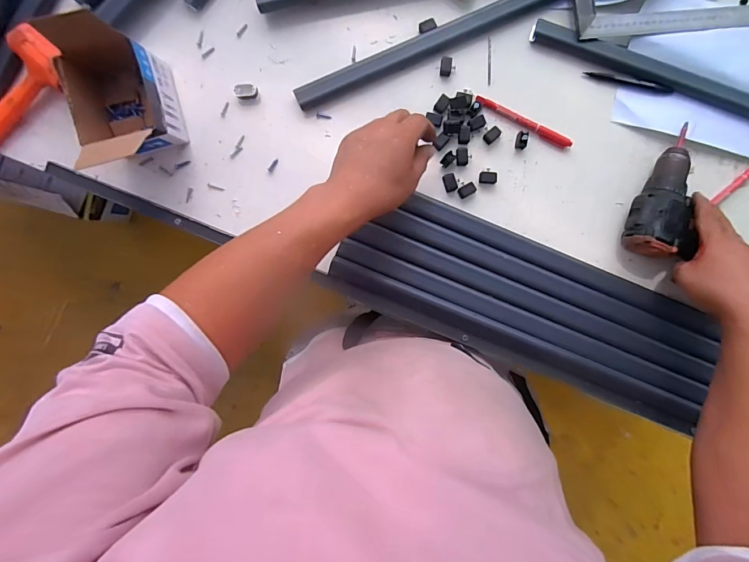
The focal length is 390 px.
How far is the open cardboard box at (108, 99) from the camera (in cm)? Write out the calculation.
Endpoints: (85, 8), (134, 155)
Actual span ~ 18.0 cm
Span in pixels = sqrt((134 - 85)**2 + (155 - 8)**2) = 155 px
Depth = focal length * actual span / span in pixels = 390 * 18.0 / 155 = 45.3 cm
